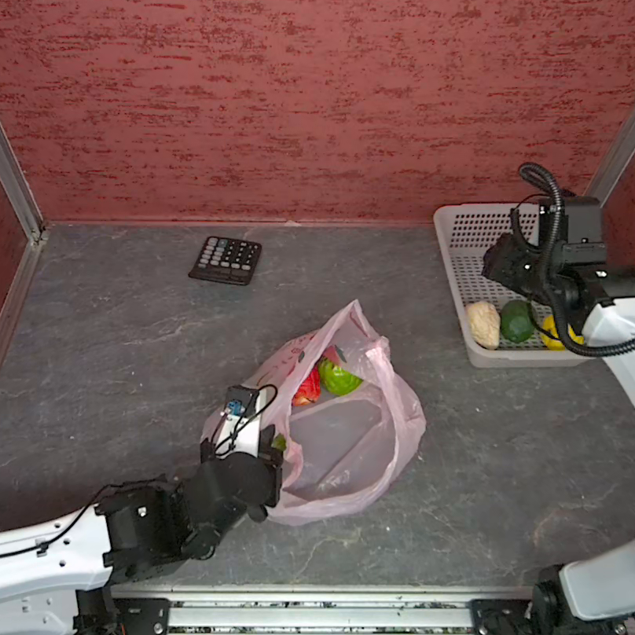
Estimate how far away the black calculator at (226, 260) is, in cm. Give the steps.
Actual size ≈ 12.6 cm
Edges: (196, 254), (257, 266)
Size in the image = √((257 − 196)² + (266 − 254)²) = 62 px
Focal length ≈ 570 px
Distance from the camera = focal length × actual size ÷ size in the image = 570 × 12.6 ÷ 62 = 115.8 cm
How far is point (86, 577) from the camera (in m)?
0.52
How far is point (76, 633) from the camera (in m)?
0.62
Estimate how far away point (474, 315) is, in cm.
100.2
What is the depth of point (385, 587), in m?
0.80
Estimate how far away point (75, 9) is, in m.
0.91
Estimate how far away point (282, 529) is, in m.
0.84
